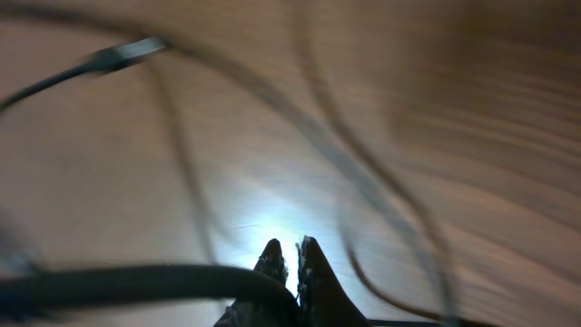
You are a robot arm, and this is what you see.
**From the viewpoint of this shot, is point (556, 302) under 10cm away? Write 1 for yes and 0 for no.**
0

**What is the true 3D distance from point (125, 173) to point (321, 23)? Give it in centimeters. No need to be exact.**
About 18cm apart.

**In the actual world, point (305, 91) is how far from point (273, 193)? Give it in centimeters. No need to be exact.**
Somewhere around 7cm.

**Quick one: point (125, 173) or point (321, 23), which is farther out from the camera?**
It's point (125, 173).

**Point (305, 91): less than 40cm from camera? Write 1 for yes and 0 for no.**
1

